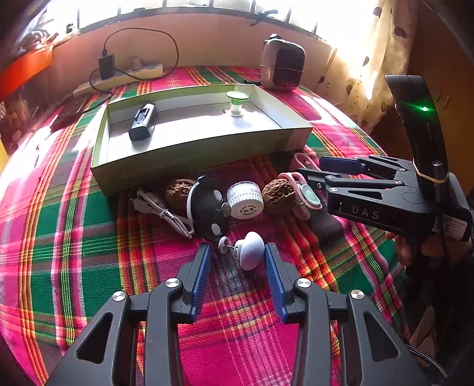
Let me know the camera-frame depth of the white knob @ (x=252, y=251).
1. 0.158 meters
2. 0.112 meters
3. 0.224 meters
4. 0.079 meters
2.
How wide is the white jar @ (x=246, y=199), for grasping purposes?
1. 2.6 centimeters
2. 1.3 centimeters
1.
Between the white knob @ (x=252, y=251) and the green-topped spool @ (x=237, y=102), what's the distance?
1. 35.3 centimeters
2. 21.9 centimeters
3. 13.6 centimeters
2.
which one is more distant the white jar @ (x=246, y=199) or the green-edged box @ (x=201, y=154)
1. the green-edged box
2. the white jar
1.
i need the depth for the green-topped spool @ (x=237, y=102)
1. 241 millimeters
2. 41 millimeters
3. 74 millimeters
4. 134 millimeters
1.
